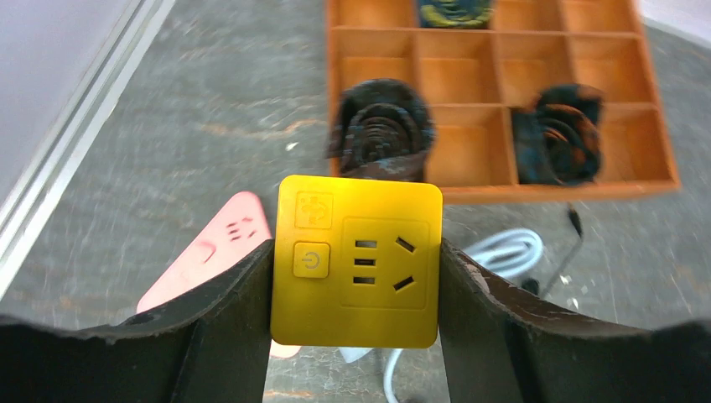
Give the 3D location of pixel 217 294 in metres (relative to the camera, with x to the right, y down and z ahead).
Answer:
(-0.036, 0.023, 0.091)

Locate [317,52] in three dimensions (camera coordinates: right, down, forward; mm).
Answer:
(-49, -168, 404)

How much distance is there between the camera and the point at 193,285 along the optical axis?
0.298 metres

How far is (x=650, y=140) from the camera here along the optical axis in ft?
1.244

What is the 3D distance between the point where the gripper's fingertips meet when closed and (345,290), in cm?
3.0

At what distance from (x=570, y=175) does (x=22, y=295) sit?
51.4 cm

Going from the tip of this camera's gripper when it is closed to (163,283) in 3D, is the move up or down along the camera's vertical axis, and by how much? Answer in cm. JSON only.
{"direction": "down", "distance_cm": 4.7}

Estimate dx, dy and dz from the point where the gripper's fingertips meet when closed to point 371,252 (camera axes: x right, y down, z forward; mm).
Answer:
(5, -2, -26)

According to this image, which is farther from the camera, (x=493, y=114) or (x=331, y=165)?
(x=493, y=114)

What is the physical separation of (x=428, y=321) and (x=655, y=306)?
38.6cm

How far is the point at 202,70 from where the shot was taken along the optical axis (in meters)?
0.387

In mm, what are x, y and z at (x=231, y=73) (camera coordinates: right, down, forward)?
(-140, -139, 389)

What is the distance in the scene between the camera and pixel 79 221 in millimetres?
341

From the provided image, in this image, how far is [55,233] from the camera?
1.103ft

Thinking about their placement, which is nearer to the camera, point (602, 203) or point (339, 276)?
point (339, 276)

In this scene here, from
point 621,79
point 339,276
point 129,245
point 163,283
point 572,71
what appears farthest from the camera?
point 621,79

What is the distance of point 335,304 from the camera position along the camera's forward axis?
121 millimetres

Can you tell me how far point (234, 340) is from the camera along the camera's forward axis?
0.091 m

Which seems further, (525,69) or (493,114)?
(525,69)

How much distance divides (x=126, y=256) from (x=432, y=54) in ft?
1.230

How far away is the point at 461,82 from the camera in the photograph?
40.8cm

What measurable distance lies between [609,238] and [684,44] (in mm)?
288

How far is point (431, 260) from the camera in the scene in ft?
0.408

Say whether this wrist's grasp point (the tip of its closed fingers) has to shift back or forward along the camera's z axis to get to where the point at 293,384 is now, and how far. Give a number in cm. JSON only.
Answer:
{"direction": "forward", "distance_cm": 17.7}

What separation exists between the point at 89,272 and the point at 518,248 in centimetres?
39.6

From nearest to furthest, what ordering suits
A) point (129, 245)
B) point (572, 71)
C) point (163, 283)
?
point (163, 283), point (129, 245), point (572, 71)

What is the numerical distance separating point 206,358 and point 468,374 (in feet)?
0.226
